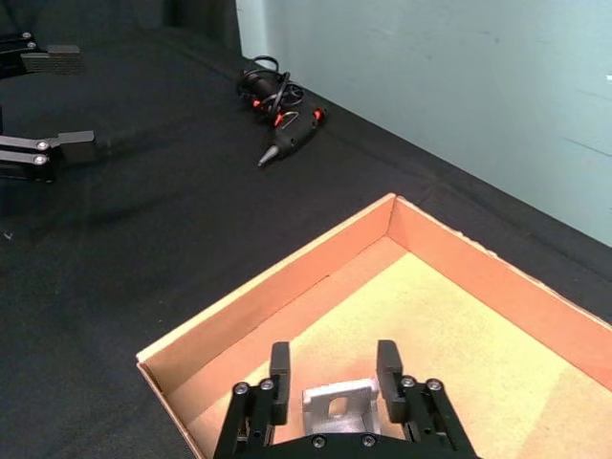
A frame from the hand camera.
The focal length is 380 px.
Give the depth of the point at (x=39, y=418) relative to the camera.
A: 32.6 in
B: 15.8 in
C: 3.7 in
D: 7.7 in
D
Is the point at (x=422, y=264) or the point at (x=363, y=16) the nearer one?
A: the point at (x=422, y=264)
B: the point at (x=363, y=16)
A
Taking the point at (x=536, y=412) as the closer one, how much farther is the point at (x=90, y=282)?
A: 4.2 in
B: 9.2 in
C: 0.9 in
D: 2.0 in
D
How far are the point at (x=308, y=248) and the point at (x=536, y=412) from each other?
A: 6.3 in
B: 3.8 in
A
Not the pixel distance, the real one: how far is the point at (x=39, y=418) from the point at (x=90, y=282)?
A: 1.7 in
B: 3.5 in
B
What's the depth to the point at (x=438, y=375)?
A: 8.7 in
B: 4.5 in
A
